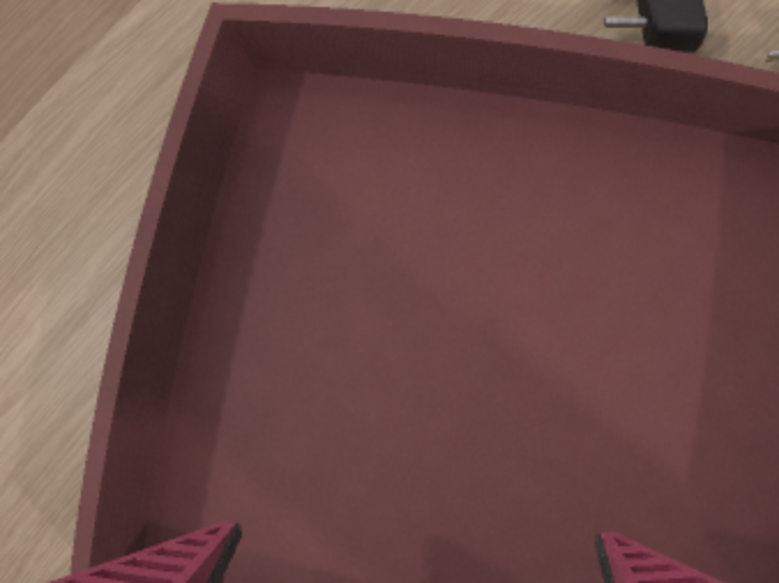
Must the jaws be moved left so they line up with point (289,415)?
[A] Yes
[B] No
[A] Yes
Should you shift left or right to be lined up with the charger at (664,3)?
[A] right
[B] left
[A] right
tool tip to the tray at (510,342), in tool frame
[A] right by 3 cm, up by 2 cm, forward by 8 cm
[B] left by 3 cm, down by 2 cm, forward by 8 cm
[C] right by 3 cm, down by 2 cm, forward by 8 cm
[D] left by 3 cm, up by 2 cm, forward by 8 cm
[A] right by 3 cm, up by 2 cm, forward by 8 cm
